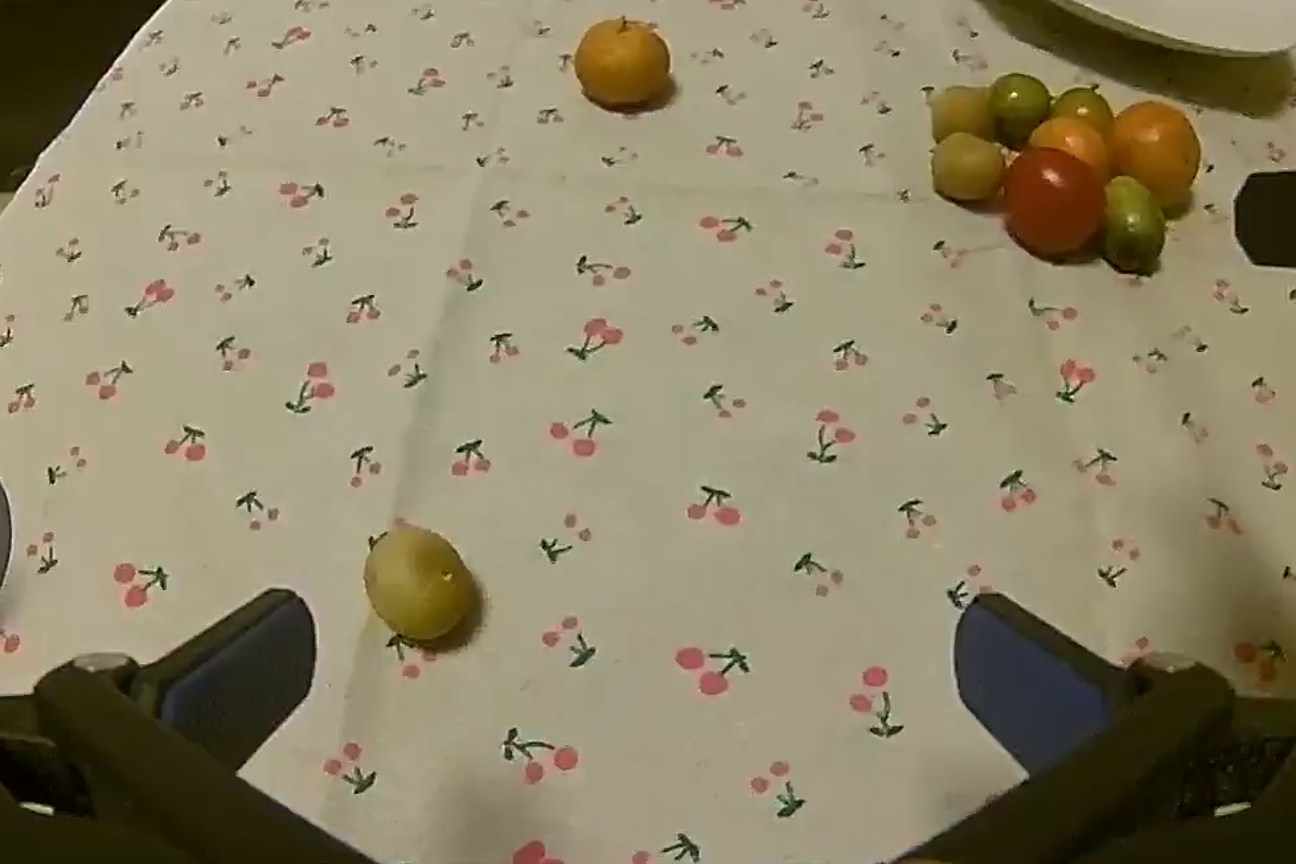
Query: If the camera were level and pointing due south, would the pale yellow-green fruit at (417, 581) be toward the west or east?
[A] west
[B] east
Result: B
Query: Dragging a cursor across the photo from the left edge to the right edge, which would it pass first, the small orange at (1062, 134) or the pale yellow-green fruit at (417, 581)?
[A] the small orange
[B] the pale yellow-green fruit
Result: B
Query: If y coordinates were measured upward from the bottom edge of the photo, which of the pale yellow-green fruit at (417, 581) or the small orange at (1062, 134) would have the larger y?
[A] the pale yellow-green fruit
[B] the small orange
Result: B
